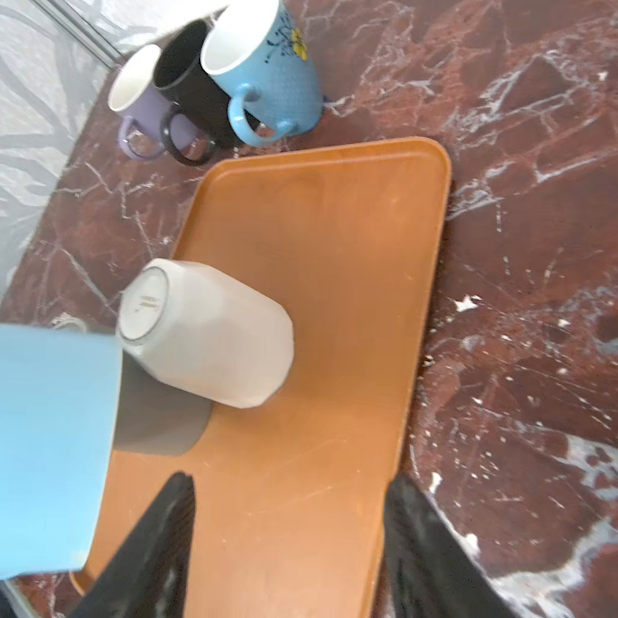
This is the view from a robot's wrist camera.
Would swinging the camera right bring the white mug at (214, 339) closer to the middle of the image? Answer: no
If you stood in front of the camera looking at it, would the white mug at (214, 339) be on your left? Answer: no
